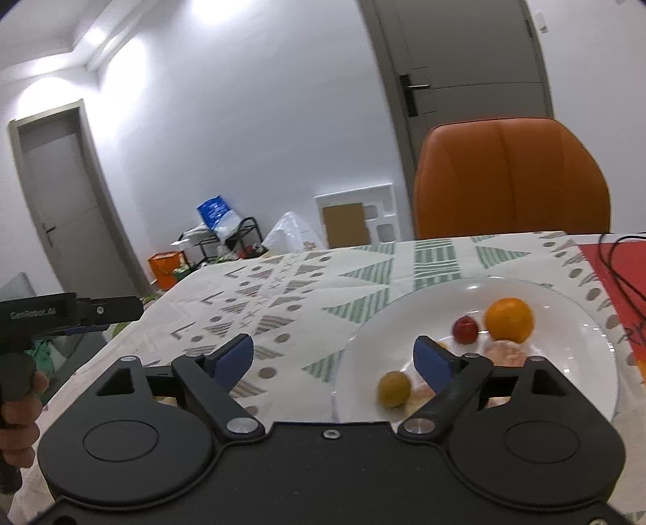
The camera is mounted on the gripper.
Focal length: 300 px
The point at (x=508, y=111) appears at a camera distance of 118.6 centimeters.
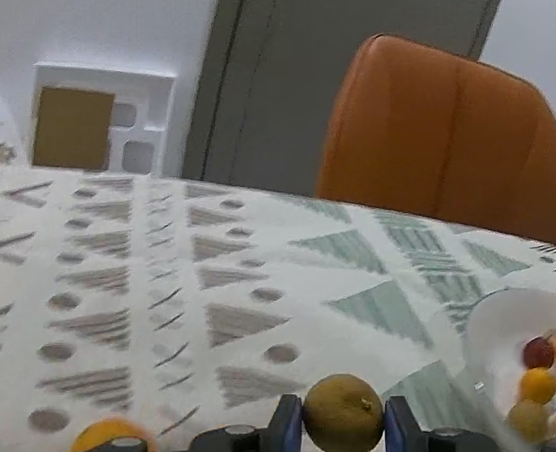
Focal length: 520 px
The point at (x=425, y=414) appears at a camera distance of 26.8 centimeters.
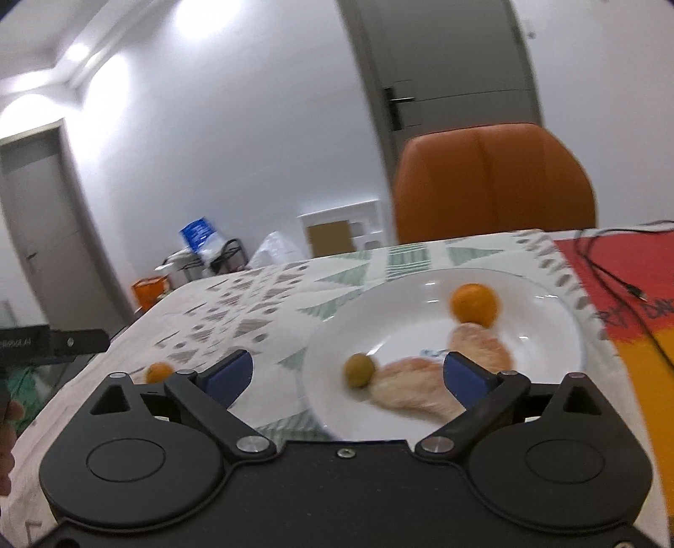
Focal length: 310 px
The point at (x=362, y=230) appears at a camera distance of 173.7 centimeters.
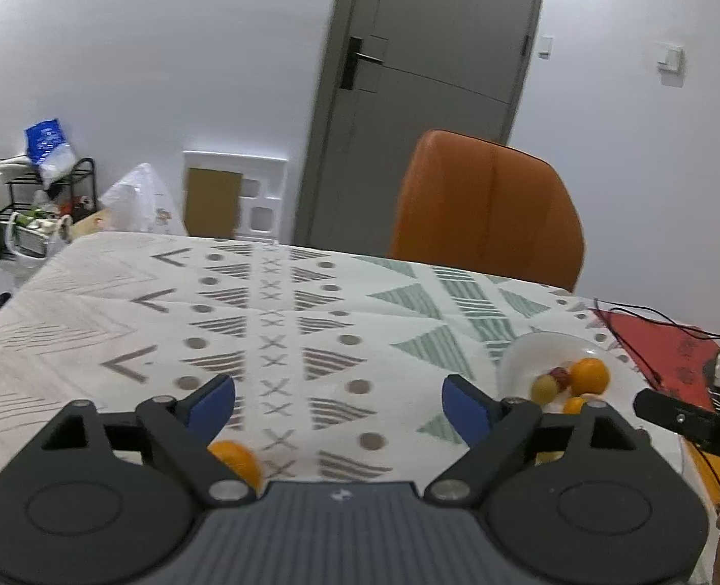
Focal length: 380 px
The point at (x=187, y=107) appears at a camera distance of 133.5 centimeters.
